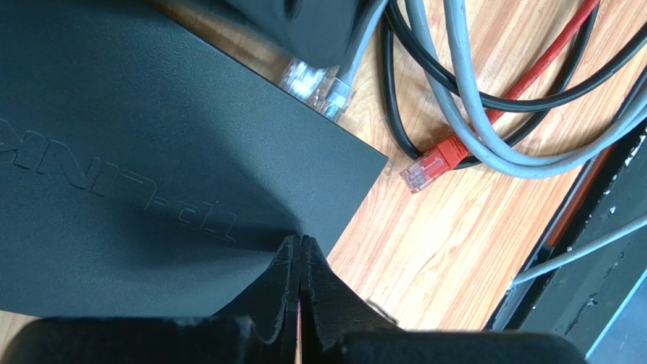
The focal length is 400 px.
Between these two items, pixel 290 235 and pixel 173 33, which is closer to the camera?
pixel 173 33

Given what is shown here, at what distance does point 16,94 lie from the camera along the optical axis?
9.9cm

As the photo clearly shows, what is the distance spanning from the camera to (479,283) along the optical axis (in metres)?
0.26

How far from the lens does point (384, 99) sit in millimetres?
177

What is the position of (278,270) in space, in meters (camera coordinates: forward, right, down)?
(0.106, -0.012, 0.024)

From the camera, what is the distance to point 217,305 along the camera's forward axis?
0.15 m

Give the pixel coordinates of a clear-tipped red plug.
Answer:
(432, 165)

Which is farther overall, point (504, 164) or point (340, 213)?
point (504, 164)

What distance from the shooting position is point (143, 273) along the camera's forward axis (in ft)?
0.43

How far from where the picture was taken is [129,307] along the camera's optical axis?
133 millimetres

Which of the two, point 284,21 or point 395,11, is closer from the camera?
point 284,21

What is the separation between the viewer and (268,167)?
138mm

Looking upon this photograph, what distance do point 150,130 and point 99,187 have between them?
0.02 metres

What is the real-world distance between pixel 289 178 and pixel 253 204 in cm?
1.6

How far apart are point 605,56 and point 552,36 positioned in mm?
48

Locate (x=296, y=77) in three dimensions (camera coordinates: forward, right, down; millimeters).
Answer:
(140, -10, -36)

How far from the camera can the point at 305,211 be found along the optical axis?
150 mm

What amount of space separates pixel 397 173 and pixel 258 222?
81 millimetres
